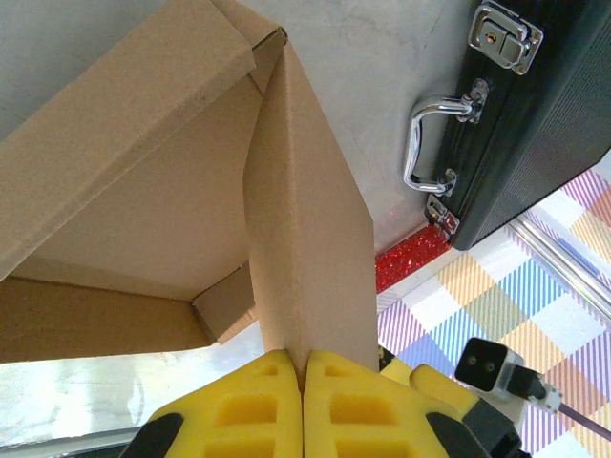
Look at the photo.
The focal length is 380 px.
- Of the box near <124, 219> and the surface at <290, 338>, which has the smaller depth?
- The surface at <290, 338>, by the look of it.
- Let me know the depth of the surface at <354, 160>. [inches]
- About 10.8 inches.
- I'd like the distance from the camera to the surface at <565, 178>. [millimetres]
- The surface at <565, 178> sits about 384 millimetres away.
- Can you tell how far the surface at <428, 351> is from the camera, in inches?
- It's about 29.9 inches away.
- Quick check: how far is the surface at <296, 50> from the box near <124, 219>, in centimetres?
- They're about 11.1 centimetres apart.
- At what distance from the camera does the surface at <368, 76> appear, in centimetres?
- It's about 21.4 centimetres away.
